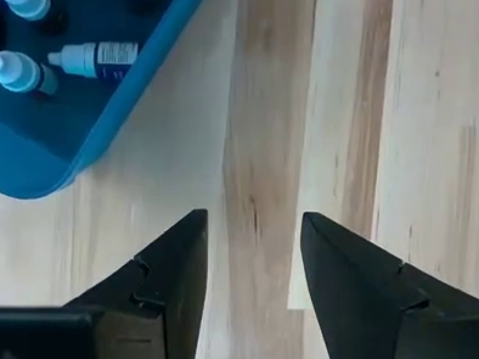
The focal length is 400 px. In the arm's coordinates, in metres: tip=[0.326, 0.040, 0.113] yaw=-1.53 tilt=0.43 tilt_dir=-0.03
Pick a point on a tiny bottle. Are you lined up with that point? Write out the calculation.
Tiny bottle: pixel (100, 61)
Where the gripper would land: (239, 212)
Offset right in the picture: about -0.070 m
Offset up in the picture: about 0.077 m
Picture right, in the arm's axes = (cos(yaw), sin(yaw)) = (cos(-1.53), sin(-1.53)) = (0.041, -0.999)
Picture up, in the arm's axes = (-sin(yaw), cos(yaw)) = (0.999, 0.041)
Move = offset right * picture right + offset up * picture up = -0.070 * (0.041, -0.999) + 0.077 * (0.999, 0.041) = (0.074, 0.073) m
New position = tip + move = (0.326, 0.040) + (0.074, 0.073) = (0.400, 0.113) m
Length of the move = sqrt(0.074^2 + 0.073^2) = 0.104 m
Lined up (within 0.02 m)? 0.104 >= 0.02, so no
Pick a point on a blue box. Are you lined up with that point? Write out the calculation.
Blue box: pixel (24, 141)
Where the gripper would land: (239, 212)
Offset right in the picture: about -0.115 m
Offset up in the picture: about 0.039 m
Picture right, in the arm's axes = (cos(yaw), sin(yaw)) = (cos(-1.53), sin(-1.53)) = (0.041, -0.999)
Picture up, in the arm's axes = (-sin(yaw), cos(yaw)) = (0.999, 0.041)
Move = offset right * picture right + offset up * picture up = -0.115 * (0.041, -0.999) + 0.039 * (0.999, 0.041) = (0.034, 0.116) m
New position = tip + move = (0.326, 0.040) + (0.034, 0.116) = (0.360, 0.156) m
Length of the move = sqrt(0.034^2 + 0.116^2) = 0.121 m
Lined up (within 0.02 m)? 0.121 >= 0.02, so no
